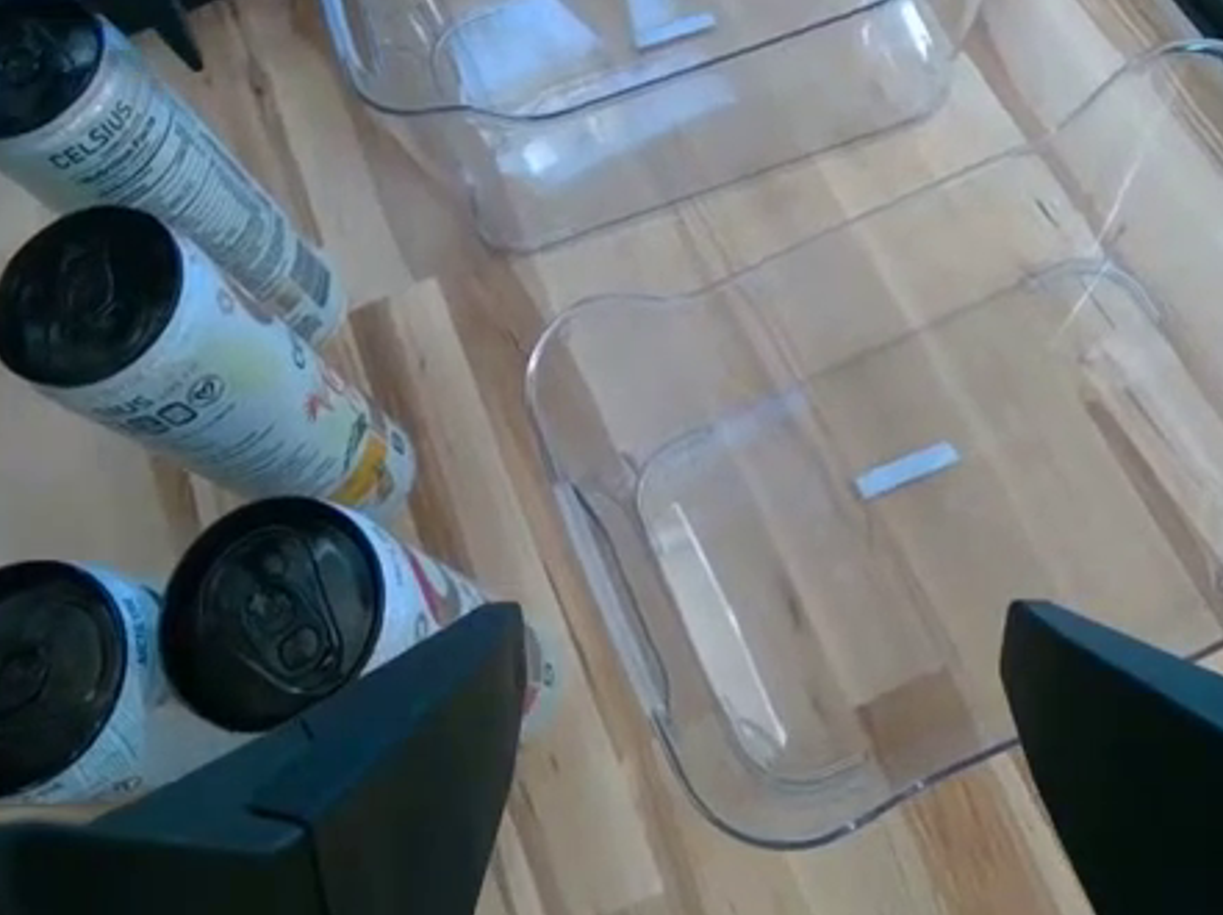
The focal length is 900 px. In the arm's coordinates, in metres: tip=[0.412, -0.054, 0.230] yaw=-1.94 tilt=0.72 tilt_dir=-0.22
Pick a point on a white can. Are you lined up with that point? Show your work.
White can: pixel (37, 689)
Spot straight below the gripper: (805, 752)
Error right in the image ≈ -0.173 m
Error up in the image ≈ 0.006 m
Image right, in the arm's axes = (cos(yaw), sin(yaw)) = (cos(-1.94), sin(-1.94)) = (-0.361, -0.933)
Image up, in the arm's axes = (-sin(yaw), cos(yaw)) = (0.933, -0.361)
Move = error right × image right + error up × image up = -0.173 × (-0.361, -0.933) + 0.006 × (0.933, -0.361) = (0.068, 0.159) m
Target = tip + move = (0.412, -0.054) + (0.068, 0.159) = (0.480, 0.105) m
Distance to move = √(0.068² + 0.159²) = 0.173 m
Lined up (within 0.02 m)? 0.173 ≥ 0.02, so no
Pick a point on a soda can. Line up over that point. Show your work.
Soda can: pixel (306, 597)
Spot straight below the gripper: (805, 752)
Error right in the image ≈ -0.109 m
Error up in the image ≈ 0.025 m
Image right, in the arm's axes = (cos(yaw), sin(yaw)) = (cos(-1.94), sin(-1.94)) = (-0.361, -0.933)
Image up, in the arm's axes = (-sin(yaw), cos(yaw)) = (0.933, -0.361)
Move = error right × image right + error up × image up = -0.109 × (-0.361, -0.933) + 0.025 × (0.933, -0.361) = (0.063, 0.093) m
Target = tip + move = (0.412, -0.054) + (0.063, 0.093) = (0.475, 0.039) m
Distance to move = √(0.063² + 0.093²) = 0.112 m
Lined up before moving (within 0.02 m)? 0.112 ≥ 0.02, so no
